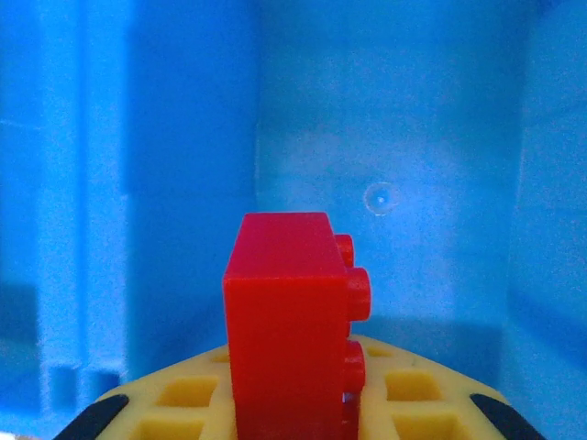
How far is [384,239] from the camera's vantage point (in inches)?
6.97

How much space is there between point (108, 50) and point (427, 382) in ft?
0.31

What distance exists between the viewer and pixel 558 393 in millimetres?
130

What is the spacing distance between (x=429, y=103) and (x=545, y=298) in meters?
0.10

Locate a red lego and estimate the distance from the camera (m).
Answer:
(289,312), 0.057 m

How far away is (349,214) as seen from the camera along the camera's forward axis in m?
0.18

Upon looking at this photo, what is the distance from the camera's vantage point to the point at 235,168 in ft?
0.49

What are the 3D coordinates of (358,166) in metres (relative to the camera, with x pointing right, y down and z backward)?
(0.031, -0.027, -0.176)

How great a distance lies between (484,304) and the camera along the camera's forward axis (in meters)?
0.17

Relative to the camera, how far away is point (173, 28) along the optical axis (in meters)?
0.10

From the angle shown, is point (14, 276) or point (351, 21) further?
point (14, 276)

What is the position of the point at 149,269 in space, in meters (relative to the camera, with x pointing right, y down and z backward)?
(-0.036, 0.012, -0.087)

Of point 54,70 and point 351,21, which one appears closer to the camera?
point 54,70

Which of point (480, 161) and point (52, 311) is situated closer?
point (52, 311)

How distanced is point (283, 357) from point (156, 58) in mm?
76

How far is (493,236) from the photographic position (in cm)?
17.0

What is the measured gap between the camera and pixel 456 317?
17.4cm

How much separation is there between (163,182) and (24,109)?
16.6cm
